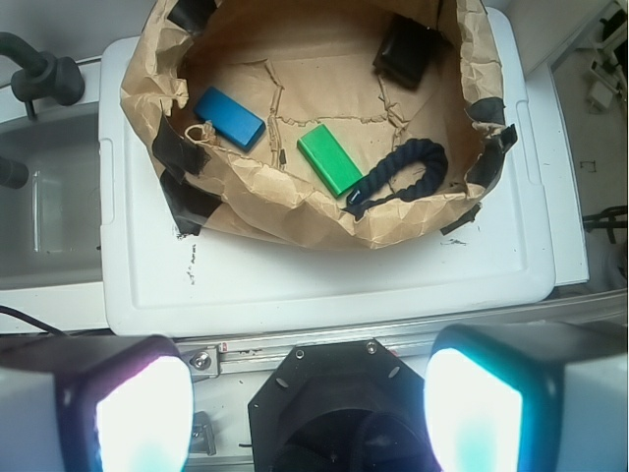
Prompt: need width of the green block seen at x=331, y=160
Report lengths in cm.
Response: Just about 3.4 centimeters.

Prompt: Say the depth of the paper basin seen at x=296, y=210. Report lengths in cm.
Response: It's 20.1 centimeters away.

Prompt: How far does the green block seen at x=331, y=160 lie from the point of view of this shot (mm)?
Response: It's 293 millimeters away.

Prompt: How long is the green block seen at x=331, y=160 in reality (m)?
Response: About 0.065 meters.

